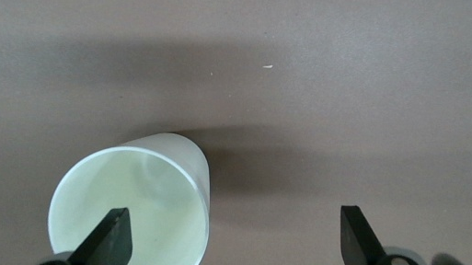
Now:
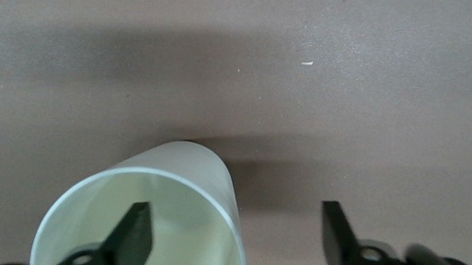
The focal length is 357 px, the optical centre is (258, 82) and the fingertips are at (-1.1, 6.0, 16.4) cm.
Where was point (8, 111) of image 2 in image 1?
[23, 112]
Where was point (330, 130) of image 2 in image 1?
[289, 121]
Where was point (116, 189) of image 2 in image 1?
[114, 168]
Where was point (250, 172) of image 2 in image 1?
[224, 158]
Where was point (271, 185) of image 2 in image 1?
[242, 168]
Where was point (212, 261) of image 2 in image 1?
[190, 227]
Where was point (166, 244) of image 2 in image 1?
[154, 216]
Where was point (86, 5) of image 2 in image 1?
[85, 23]
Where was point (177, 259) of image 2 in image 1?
[162, 227]
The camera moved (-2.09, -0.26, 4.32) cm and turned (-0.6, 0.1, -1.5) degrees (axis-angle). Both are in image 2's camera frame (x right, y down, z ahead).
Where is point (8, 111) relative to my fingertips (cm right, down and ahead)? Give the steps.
Same point in image 1: (23, 112)
Lens distortion: small
With the camera's turn undone = (23, 112) rotated by (0.6, -0.1, 1.5) degrees = (22, 102)
Parallax in x = 22 - 8 = 14 px
Pixels from centre = 22 - 258 = -236 px
Depth = (focal length × move right - pixels from centre × move ahead) / parallax = (357 × (-2.09) - (-236) × 4.32) / 14 = (-746.13 - (-1019.52)) / 14 = 273.39 / 14 = 19.5 cm
Right of the camera ≈ -13.8 cm
Down from the camera ≈ 1.6 cm
From the fingertips = (right, down, depth) - fingertips = (-13.8, 1.6, 19.5) - (-1.1, 6.0, 16.4) = (-12.7, -4.4, 3.1) cm
Between the fingers? no
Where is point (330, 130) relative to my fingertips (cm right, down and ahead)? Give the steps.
Same point in image 1: (289, 121)
Lens distortion: small
With the camera's turn undone = (289, 121) rotated by (0.6, -0.1, 1.5) degrees = (287, 118)
Parallax in x = 287 - 330 = -43 px
Pixels from centre = 287 - 258 = 29 px
Depth = (focal length × move right - pixels from centre × move ahead) / parallax = (357 × (-2.09) - 29 × 4.32) / (-43) = (-746.13 - 125.28) / (-43) = -871.41 / (-43) = 20.3 cm
Right of the camera = (x - centre x) × depth / focal length = (330 - 258) × 20.3 / 357 = 4.1 cm
Down from the camera = (y - centre y) × depth / focal length = (130 - 82) × 20.3 / 357 = 2.7 cm
From the fingertips = (right, down, depth) - fingertips = (4.1, 2.7, 20.3) - (-1.1, 6.0, 16.4) = (5.2, -3.3, 3.9) cm
Between the fingers? no
